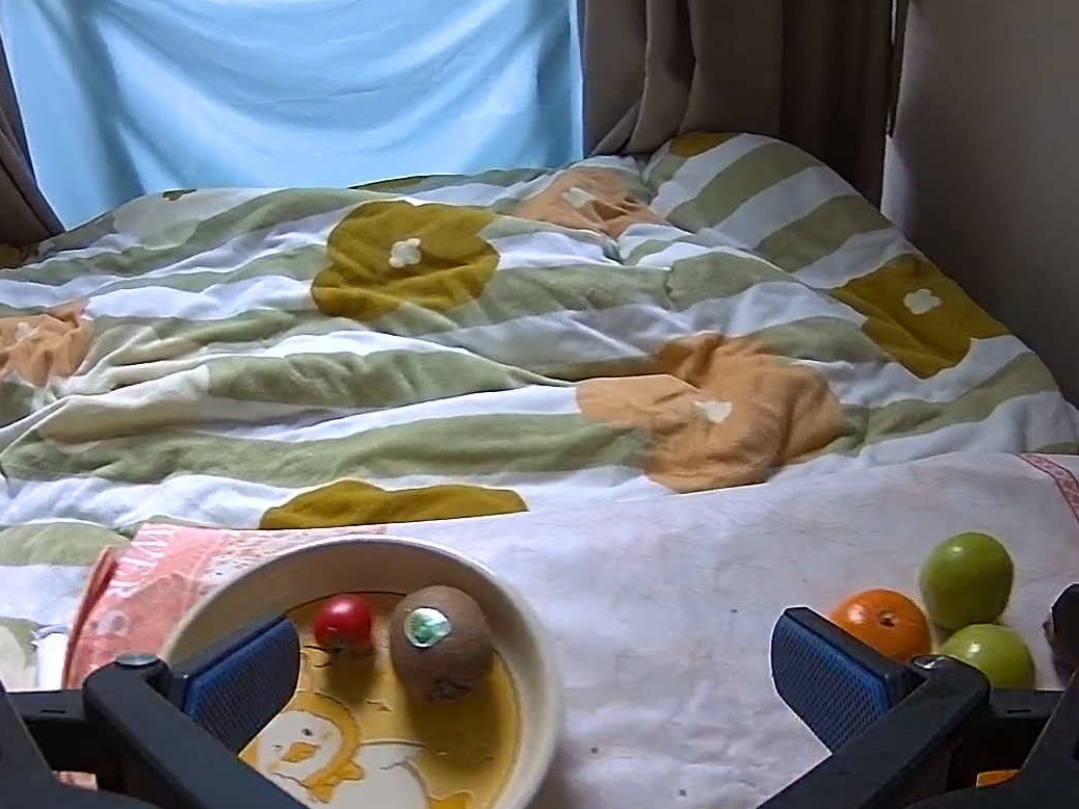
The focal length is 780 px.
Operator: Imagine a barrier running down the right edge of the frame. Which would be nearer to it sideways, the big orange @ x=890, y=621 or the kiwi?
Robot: The big orange.
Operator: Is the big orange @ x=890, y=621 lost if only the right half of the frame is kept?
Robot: No.
